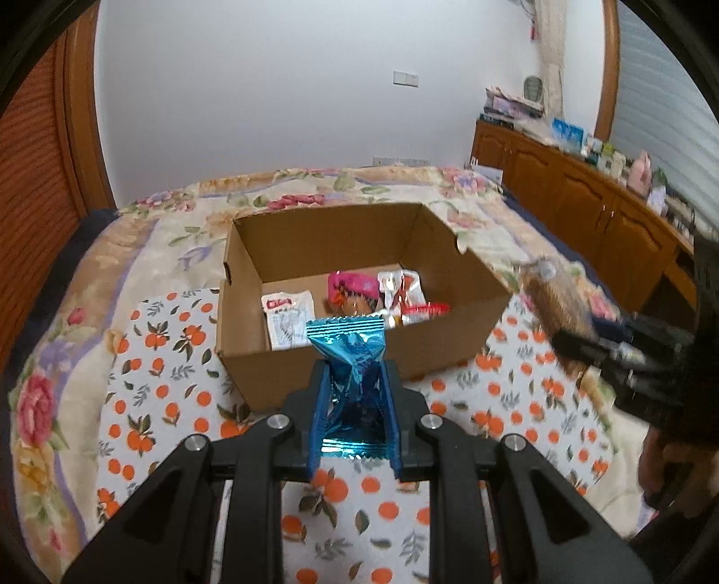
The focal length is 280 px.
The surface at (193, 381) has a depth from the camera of 30.4 cm.
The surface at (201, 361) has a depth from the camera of 32.8 cm.
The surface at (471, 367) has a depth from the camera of 35.5 cm.
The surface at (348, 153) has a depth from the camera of 161.2 cm.
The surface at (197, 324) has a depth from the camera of 37.3 cm.
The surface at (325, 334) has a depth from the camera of 12.1 cm.
